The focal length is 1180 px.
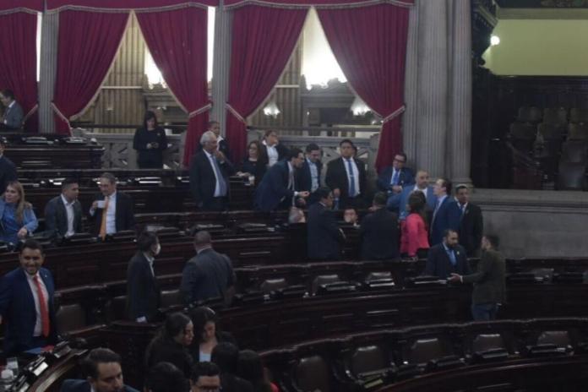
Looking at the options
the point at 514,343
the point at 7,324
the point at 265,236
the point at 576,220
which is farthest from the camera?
the point at 576,220

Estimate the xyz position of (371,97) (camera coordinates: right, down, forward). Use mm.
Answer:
(1032, -1313, 15734)

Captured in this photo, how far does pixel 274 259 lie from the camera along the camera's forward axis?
12234 mm

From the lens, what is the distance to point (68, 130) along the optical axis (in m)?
17.2

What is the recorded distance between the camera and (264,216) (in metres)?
13.1

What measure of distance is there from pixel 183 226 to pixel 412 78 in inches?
183

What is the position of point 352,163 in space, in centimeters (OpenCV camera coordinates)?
(70, -39, 1399)

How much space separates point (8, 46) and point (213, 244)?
725 centimetres

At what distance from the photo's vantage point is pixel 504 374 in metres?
9.02

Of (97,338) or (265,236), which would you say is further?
(265,236)

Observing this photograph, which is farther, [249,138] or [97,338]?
[249,138]

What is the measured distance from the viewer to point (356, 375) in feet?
28.2

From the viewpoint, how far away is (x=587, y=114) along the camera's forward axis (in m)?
17.2

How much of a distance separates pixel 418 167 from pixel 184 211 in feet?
10.7

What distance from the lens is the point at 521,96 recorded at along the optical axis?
703 inches

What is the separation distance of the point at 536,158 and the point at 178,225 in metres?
5.89

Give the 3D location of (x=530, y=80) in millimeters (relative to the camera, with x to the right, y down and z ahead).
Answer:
(3593, -1748, 17875)

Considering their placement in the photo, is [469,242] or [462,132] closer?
[469,242]

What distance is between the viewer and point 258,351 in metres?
9.14

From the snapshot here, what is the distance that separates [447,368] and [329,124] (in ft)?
32.1

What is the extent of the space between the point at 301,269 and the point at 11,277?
11.7ft

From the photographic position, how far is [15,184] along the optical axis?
1020 centimetres

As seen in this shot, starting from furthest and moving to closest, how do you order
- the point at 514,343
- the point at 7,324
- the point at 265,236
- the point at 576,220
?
the point at 576,220 > the point at 265,236 > the point at 514,343 > the point at 7,324
